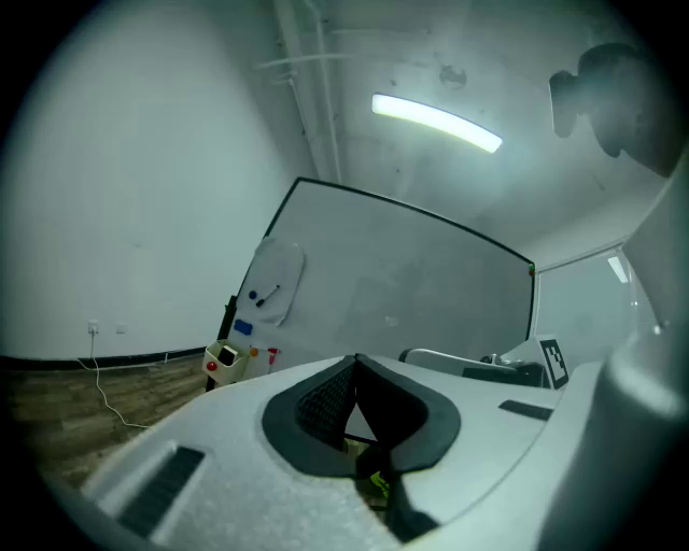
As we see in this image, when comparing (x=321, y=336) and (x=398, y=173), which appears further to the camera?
(x=398, y=173)

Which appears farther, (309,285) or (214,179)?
(214,179)

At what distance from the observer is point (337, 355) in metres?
0.49

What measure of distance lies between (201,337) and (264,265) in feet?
6.99

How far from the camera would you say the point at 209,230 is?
1396 millimetres

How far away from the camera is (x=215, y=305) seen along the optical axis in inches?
70.37

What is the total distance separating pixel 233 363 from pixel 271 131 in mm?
2443

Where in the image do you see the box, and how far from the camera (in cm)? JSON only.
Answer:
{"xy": [222, 361], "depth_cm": 40.9}

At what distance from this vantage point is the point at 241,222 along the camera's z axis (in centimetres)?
179.9

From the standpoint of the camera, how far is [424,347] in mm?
486

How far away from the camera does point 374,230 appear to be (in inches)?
23.00

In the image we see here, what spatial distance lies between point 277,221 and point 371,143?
7.381 ft

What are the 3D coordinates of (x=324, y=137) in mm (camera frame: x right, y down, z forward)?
(-359, -2067, 1986)

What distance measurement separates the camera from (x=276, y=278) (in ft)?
1.82

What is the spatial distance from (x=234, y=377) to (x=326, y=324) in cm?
37.8

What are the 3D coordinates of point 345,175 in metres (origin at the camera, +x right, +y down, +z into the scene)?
(-0.067, -1.856, 2.754)

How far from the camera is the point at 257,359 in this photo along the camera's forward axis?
1.625ft
